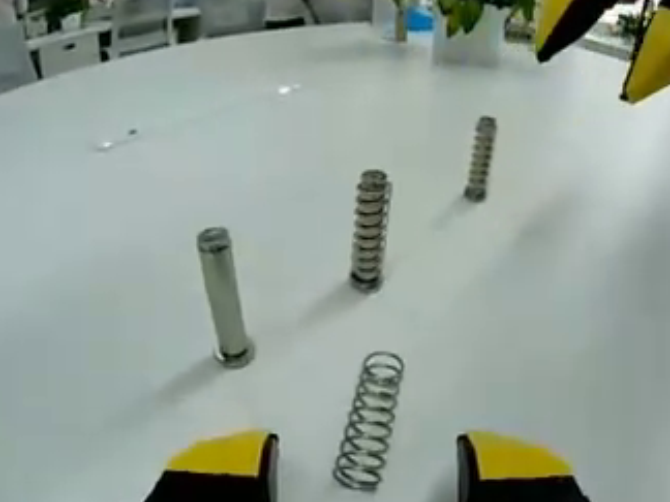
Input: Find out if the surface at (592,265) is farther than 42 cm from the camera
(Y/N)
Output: N
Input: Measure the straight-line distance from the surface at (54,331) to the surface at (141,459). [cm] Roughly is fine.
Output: 9 cm
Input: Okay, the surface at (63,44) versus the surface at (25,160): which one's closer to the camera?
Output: The surface at (25,160)
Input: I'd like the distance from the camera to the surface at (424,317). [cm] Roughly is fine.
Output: 20 cm
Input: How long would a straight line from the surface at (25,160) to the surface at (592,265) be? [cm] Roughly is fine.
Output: 50 cm
